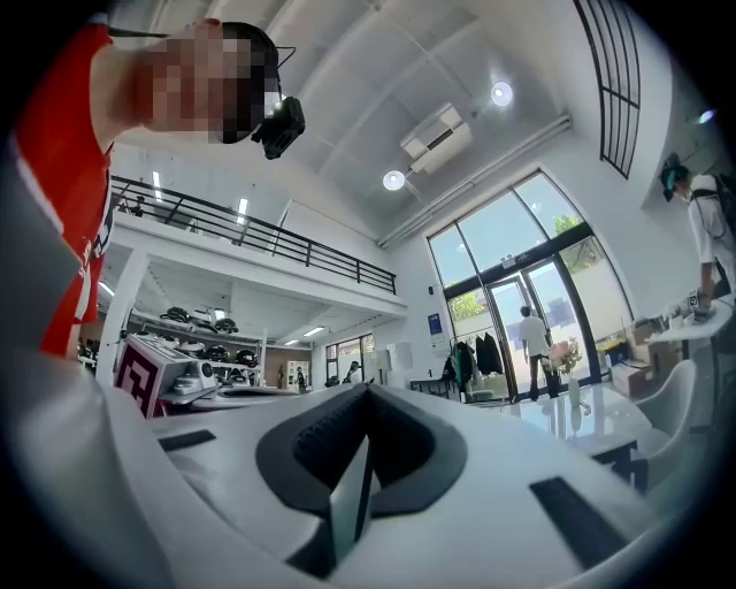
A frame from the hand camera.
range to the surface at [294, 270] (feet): 9.6
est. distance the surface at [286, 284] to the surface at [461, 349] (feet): 11.9
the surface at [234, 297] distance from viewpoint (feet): 10.2
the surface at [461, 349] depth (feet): 10.8
